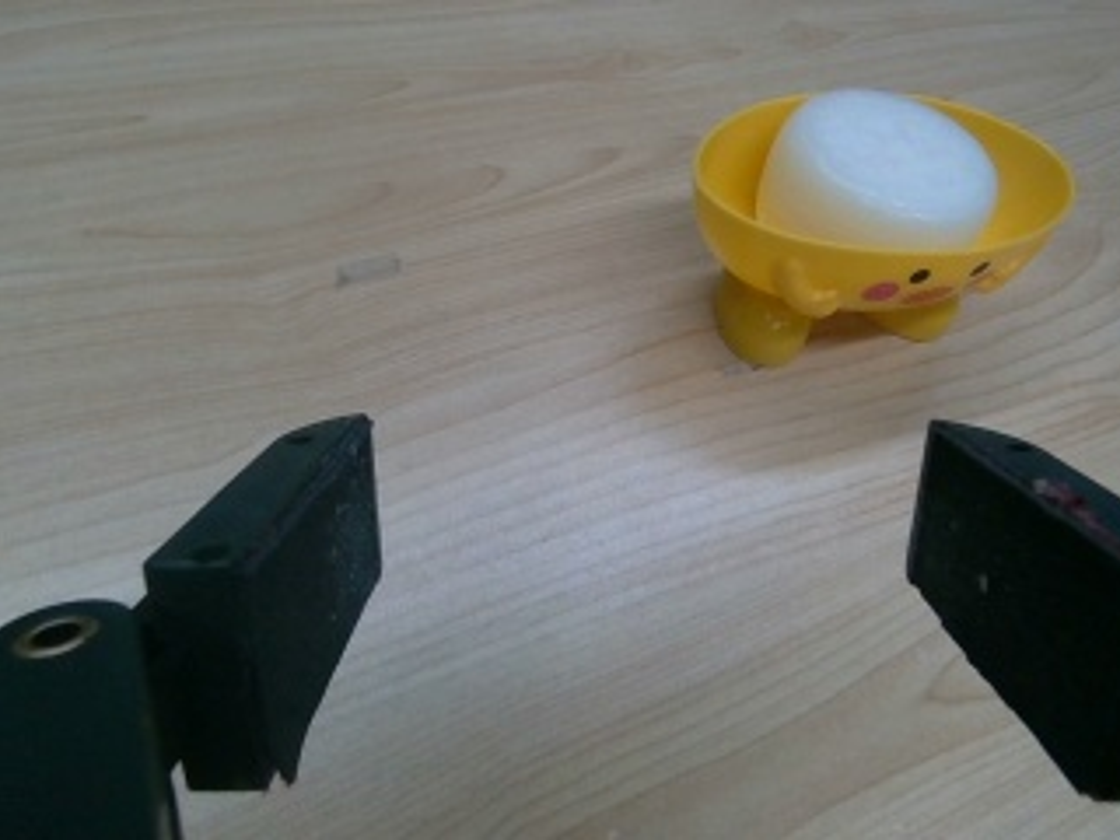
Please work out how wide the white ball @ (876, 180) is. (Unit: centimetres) 6.4
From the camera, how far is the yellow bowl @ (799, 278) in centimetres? 20.9
